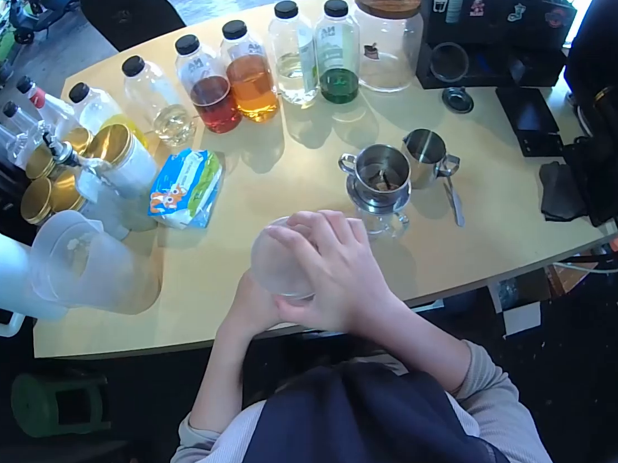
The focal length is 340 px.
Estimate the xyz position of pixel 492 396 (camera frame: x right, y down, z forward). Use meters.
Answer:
(0.229, 0.196, 0.339)

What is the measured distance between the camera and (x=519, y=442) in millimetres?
235

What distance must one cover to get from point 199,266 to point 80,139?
0.337 m

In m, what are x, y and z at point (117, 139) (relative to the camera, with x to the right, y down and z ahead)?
(-0.324, -0.163, 0.507)

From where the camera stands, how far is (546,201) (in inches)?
22.33

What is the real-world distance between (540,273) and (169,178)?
1236 mm

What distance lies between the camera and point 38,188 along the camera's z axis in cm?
47.0

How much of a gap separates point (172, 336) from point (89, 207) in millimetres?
275

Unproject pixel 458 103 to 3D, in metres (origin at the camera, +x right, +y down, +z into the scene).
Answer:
(0.333, -0.281, 0.666)

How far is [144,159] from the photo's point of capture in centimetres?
55.5

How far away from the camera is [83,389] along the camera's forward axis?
122.8 centimetres

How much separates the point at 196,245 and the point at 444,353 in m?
0.457

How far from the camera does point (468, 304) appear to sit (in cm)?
117.6

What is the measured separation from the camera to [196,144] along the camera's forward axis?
0.674 metres

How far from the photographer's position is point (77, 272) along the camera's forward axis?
0.454m

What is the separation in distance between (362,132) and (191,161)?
1.085ft

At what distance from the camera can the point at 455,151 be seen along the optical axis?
0.620 meters
